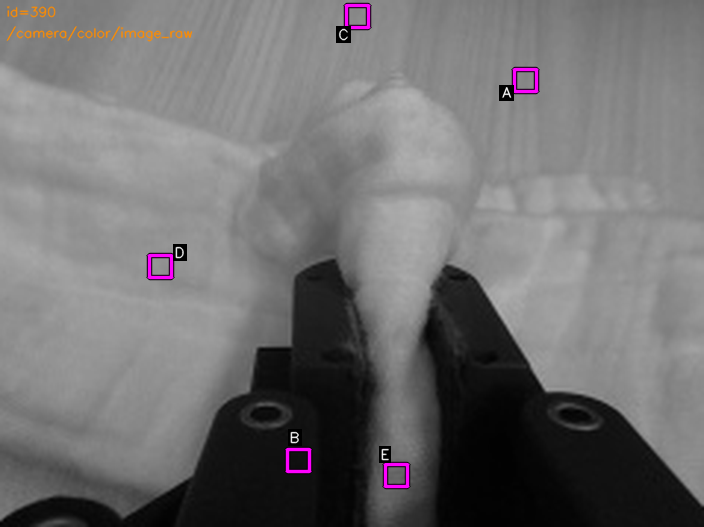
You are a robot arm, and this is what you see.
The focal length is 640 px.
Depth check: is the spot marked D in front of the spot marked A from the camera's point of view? yep
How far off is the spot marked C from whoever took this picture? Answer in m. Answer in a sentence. I'd estimate 0.159m.
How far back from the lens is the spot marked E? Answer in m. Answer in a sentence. I'd estimate 0.081m.
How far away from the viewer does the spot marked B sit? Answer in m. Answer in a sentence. The depth is 0.062m.
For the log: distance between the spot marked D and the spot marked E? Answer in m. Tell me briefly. About 0.049m, straight-line.
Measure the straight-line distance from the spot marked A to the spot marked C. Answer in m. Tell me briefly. ~0.044m
